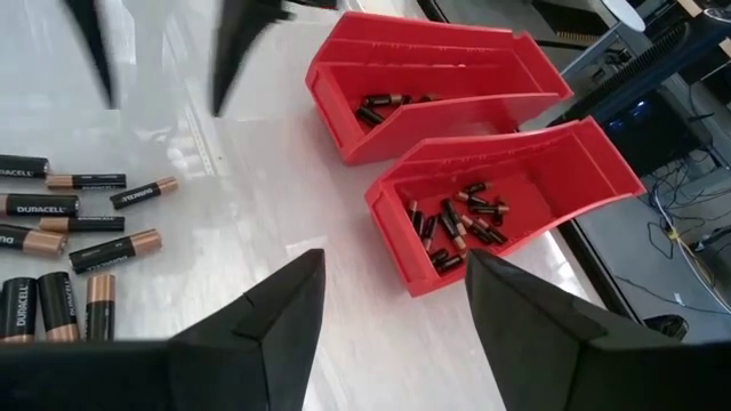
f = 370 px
**Question:** Determine how far the end effector tips are from the battery at [18, 204]. (Unit: m)
**Answer:** 0.241 m.

**Question:** In the eye-in-hand camera, how far vertically is the red tray at [483, 67] from the gripper's approach line? (Unit: m)
**Answer:** Up: 0.051 m.

**Question:** How big is the sideways gap from the hand to the red tray at [483, 67], and which way? (Unit: m)
**Answer:** Right: 0.146 m.

